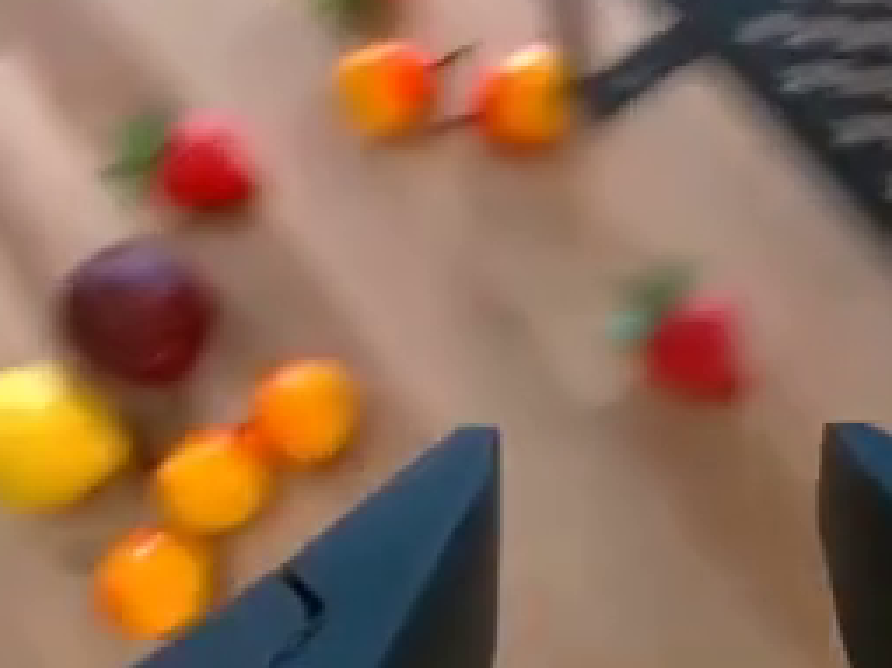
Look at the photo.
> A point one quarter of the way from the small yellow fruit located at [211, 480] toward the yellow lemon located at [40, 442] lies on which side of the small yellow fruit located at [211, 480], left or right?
left
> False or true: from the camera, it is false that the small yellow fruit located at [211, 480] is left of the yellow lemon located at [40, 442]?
true
